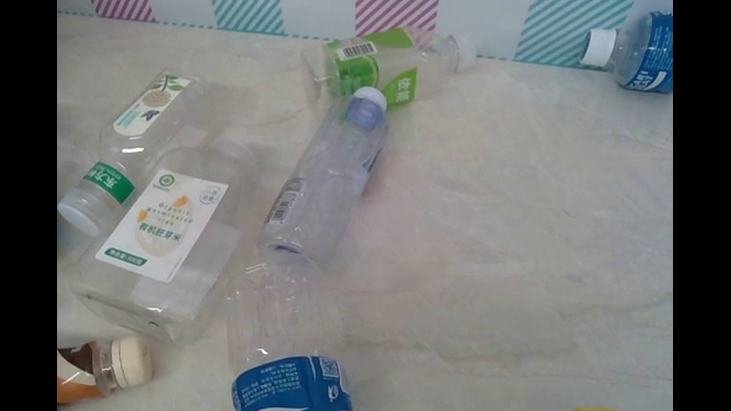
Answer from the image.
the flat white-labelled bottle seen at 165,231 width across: 3.1 in
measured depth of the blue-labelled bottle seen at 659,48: 15.4 in
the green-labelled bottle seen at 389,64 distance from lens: 15.8 in
